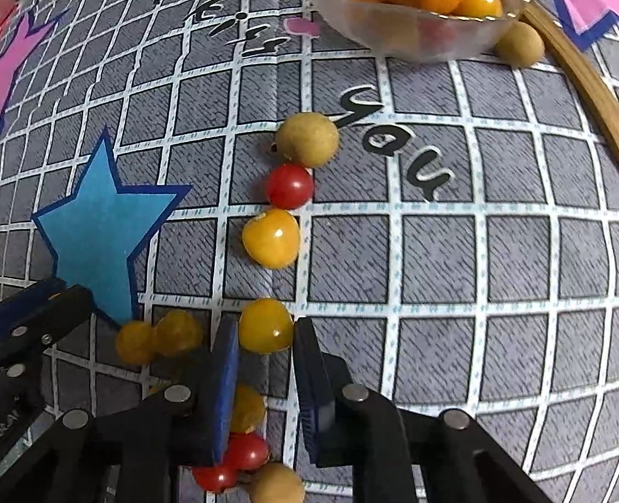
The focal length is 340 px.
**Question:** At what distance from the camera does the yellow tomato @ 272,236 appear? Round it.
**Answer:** Close to 13cm.

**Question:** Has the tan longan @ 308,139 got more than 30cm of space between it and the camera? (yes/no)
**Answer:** no

